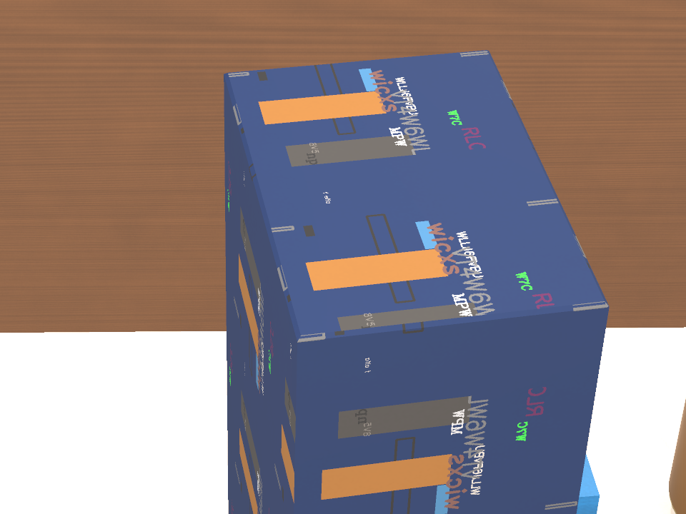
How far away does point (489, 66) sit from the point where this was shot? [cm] 42.6
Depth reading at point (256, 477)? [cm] 44.0
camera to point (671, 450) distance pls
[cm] 58.5
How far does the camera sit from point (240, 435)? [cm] 46.3
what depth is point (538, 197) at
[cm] 38.9
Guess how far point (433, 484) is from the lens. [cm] 38.7
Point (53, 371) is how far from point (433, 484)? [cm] 24.3
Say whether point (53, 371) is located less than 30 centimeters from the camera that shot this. No.
